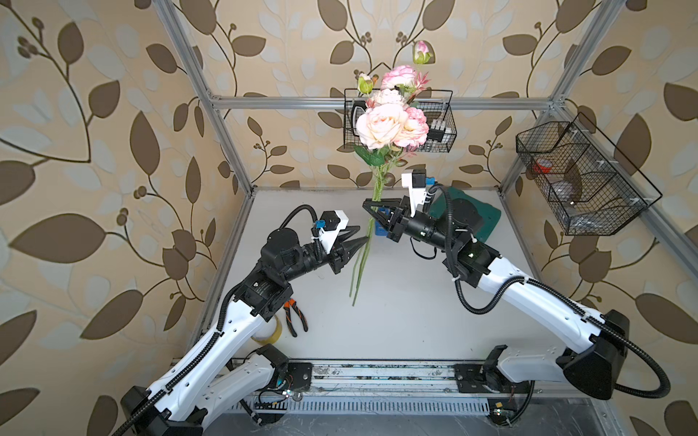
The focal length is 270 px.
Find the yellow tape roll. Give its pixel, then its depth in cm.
(274, 337), 80.2 cm
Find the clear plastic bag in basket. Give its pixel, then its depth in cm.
(563, 191), 81.1 cm
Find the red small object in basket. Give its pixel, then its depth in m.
(537, 166), 0.828 m
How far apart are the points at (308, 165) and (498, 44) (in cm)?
79.1
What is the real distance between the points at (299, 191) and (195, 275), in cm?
53.4
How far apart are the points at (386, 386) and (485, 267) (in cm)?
47.4
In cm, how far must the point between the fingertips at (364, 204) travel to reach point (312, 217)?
12.2
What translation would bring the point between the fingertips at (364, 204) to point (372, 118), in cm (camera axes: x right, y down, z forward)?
1.1, -13.2, -15.2
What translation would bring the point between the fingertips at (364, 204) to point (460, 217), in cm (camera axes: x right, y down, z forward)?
16.9, 2.9, -11.0
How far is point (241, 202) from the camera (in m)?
1.237
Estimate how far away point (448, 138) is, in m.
0.852
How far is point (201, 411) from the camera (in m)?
0.459
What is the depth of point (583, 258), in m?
0.831
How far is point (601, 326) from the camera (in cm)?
40.2
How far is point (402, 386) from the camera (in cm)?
74.2
